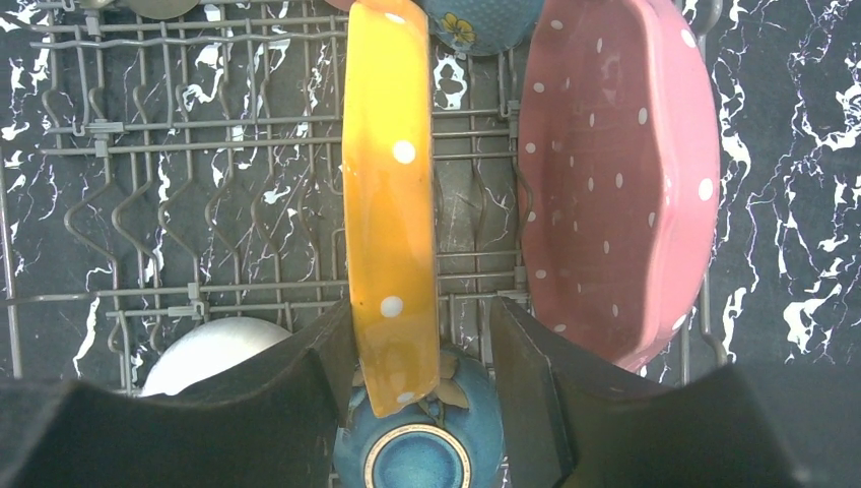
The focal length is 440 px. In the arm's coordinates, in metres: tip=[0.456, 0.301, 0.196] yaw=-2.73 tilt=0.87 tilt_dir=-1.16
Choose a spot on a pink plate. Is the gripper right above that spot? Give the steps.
Pink plate: at (587, 157)
Spot straight below the gripper: (425, 304)
Offset right in the image ≈ 0.079 m
Offset up in the image ≈ 0.063 m
Image right, in the arm's axes = (cos(yaw), sin(yaw)) = (cos(-2.73), sin(-2.73)) = (-0.916, -0.400)
Image up, in the arm's axes = (-sin(yaw), cos(yaw)) = (0.400, -0.916)
Move = offset right × image right + offset up × image up = 0.079 × (-0.916, -0.400) + 0.063 × (0.400, -0.916) = (-0.047, -0.089) m
New position = tip + move = (0.456, 0.301) + (-0.047, -0.089) = (0.409, 0.212) m
Length of the move = √((-0.047)² + (-0.089)²) = 0.101 m
Lined up (within 0.02 m)? 0.101 ≥ 0.02, so no
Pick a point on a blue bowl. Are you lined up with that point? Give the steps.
Blue bowl: at (435, 446)
Spot straight below the gripper: (425, 304)
Offset right in the image ≈ 0.004 m
Offset up in the image ≈ -0.092 m
Image right, in the arm's axes = (cos(yaw), sin(yaw)) = (cos(-2.73), sin(-2.73)) = (-0.916, -0.400)
Image up, in the arm's axes = (-sin(yaw), cos(yaw)) = (0.400, -0.916)
Move = offset right × image right + offset up × image up = 0.004 × (-0.916, -0.400) + (-0.092) × (0.400, -0.916) = (-0.040, 0.083) m
New position = tip + move = (0.456, 0.301) + (-0.040, 0.083) = (0.416, 0.384) m
Length of the move = √((-0.040)² + 0.083²) = 0.092 m
Lined up (within 0.02 m)? 0.092 ≥ 0.02, so no
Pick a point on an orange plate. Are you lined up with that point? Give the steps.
Orange plate: at (387, 90)
Spot straight below the gripper: (425, 304)
Offset right in the image ≈ -0.012 m
Offset up in the image ≈ 0.067 m
Image right, in the arm's axes = (cos(yaw), sin(yaw)) = (cos(-2.73), sin(-2.73)) = (-0.916, -0.400)
Image up, in the arm's axes = (-sin(yaw), cos(yaw)) = (0.400, -0.916)
Move = offset right × image right + offset up × image up = -0.012 × (-0.916, -0.400) + 0.067 × (0.400, -0.916) = (0.038, -0.057) m
New position = tip + move = (0.456, 0.301) + (0.038, -0.057) = (0.494, 0.244) m
Length of the move = √(0.038² + (-0.057)²) = 0.069 m
Lined up (within 0.02 m)? 0.069 ≥ 0.02, so no
